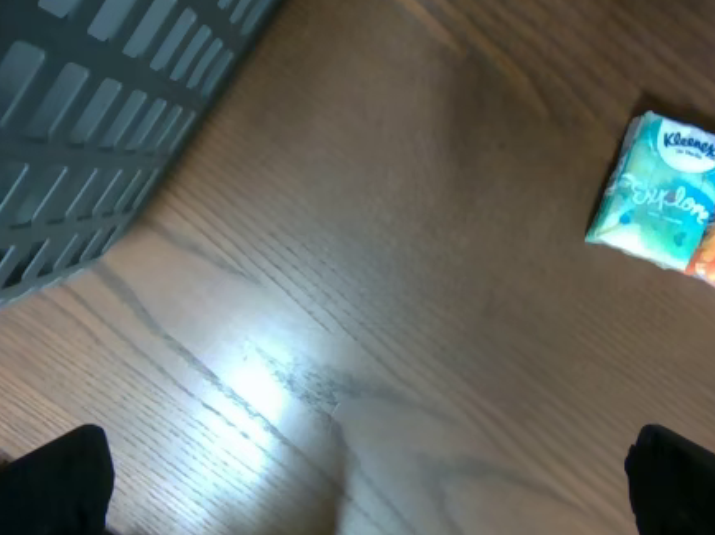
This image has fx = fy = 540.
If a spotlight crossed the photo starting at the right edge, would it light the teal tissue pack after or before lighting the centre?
before

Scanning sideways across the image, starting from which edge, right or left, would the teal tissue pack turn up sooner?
right

